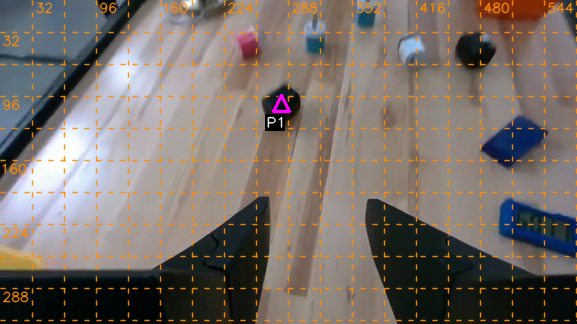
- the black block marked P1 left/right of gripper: Left.
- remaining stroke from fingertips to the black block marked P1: 10.2 in.
